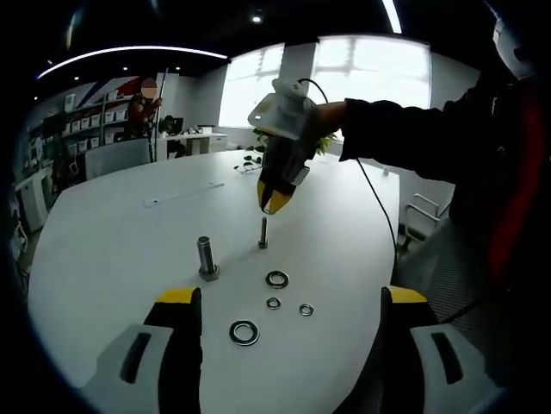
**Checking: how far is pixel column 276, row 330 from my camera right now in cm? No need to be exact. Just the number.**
19

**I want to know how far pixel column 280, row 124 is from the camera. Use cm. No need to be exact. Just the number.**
20

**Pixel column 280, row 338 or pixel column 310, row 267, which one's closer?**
pixel column 280, row 338

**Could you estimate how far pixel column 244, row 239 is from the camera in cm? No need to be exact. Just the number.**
35

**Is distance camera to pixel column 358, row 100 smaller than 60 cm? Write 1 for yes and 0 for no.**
1

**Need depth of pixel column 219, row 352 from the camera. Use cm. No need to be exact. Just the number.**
15

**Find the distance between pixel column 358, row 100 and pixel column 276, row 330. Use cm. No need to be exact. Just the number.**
36

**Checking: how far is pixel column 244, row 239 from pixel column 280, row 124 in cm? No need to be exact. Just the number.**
23

